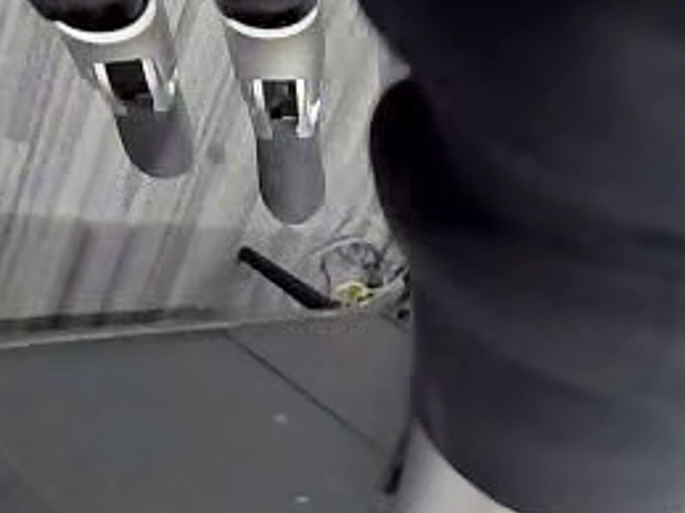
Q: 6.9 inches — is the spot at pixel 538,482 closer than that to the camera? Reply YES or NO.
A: YES
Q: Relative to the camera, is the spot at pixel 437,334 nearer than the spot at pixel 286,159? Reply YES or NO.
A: YES
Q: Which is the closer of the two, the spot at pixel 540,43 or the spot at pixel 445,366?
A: spot at pixel 540,43
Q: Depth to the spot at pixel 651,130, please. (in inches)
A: 2.1
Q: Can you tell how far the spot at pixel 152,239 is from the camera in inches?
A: 46.9
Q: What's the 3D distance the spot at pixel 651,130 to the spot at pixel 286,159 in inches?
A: 4.9
